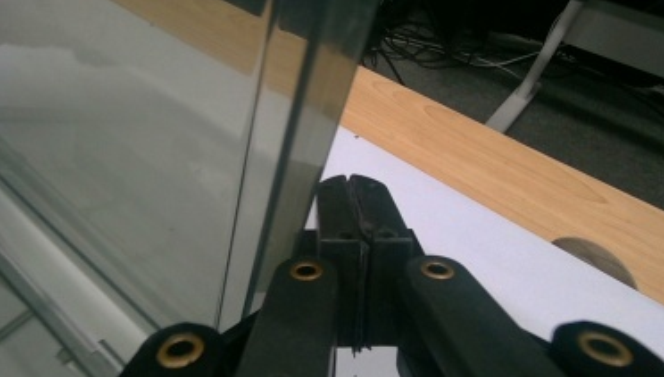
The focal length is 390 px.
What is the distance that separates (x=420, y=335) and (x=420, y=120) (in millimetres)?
252

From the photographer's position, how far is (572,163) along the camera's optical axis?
128.3 cm

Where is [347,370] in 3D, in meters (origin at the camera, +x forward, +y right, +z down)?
(0.157, 0.006, 0.073)

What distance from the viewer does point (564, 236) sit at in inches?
9.52

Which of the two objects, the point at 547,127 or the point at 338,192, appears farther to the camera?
the point at 547,127

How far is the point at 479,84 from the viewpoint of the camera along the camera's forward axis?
59.74 inches

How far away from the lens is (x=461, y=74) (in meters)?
1.55

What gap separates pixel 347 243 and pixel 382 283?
1.1 centimetres

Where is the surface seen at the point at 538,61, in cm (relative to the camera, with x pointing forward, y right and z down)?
(133.8, 69.7, -43.0)

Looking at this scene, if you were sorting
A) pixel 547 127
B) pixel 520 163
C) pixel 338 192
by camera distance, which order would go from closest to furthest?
pixel 338 192 → pixel 520 163 → pixel 547 127

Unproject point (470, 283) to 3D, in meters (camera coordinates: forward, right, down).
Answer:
(0.067, 0.023, 0.016)

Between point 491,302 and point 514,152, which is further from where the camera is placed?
point 514,152

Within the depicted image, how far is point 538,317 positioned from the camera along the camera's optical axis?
18.3cm

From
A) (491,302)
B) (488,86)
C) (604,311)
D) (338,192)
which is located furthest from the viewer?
(488,86)

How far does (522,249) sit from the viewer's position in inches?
8.13

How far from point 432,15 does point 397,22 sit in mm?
190

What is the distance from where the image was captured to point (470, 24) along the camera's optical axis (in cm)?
133.7

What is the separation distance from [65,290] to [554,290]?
22.3cm

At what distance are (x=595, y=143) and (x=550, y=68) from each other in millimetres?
452

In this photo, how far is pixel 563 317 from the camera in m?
0.18

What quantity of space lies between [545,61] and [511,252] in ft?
4.46

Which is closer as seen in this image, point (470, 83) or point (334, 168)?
point (334, 168)

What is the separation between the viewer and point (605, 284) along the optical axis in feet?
0.65
